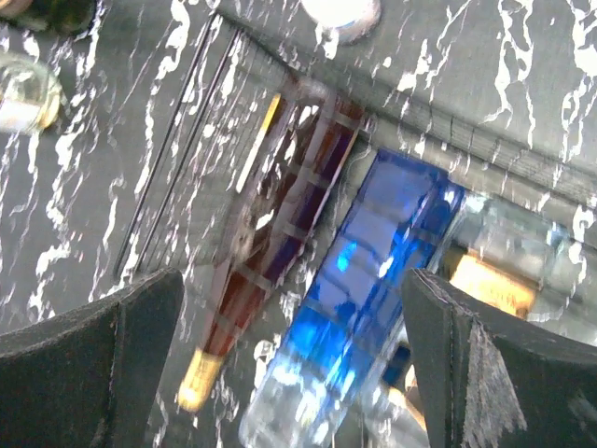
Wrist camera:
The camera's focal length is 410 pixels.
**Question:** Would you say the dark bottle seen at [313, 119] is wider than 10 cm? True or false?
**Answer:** False

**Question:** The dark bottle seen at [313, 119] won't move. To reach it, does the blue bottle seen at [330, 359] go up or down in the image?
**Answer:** up

